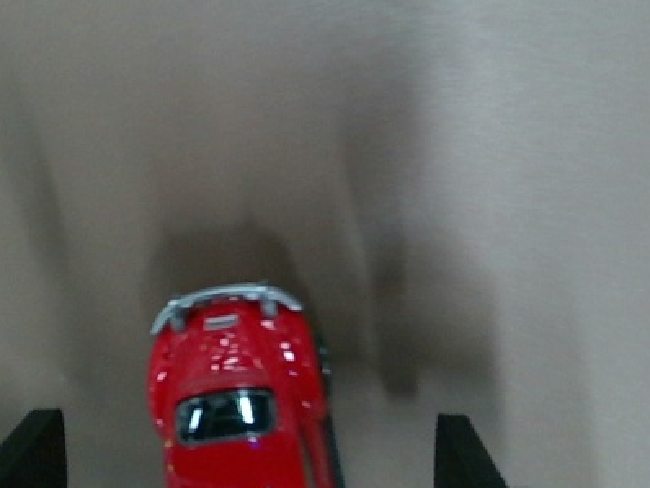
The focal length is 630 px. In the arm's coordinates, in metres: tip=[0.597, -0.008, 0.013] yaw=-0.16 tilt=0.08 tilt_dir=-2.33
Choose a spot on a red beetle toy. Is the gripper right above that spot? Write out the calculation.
Red beetle toy: at (245, 457)
Where the gripper would land: (256, 429)
Offset right in the image ≈ 0.000 m
Offset up in the image ≈ 0.006 m (measured parallel to the ground, though from here the point appears below the landing spot)
Image right, in the arm's axes = (cos(yaw), sin(yaw)) = (cos(-0.16), sin(-0.16)) = (0.987, -0.159)
Image up, in the arm's axes = (-sin(yaw), cos(yaw)) = (0.159, 0.987)
Move = offset right × image right + offset up × image up = 0.000 × (0.987, -0.159) + 0.006 × (0.159, 0.987) = (0.001, 0.006) m
New position = tip + move = (0.597, -0.008) + (0.001, 0.006) = (0.598, -0.002) m
Length of the move = √(0.001² + 0.006²) = 0.006 m
Lined up (within 0.02 m)? 0.006 < 0.02, so yes
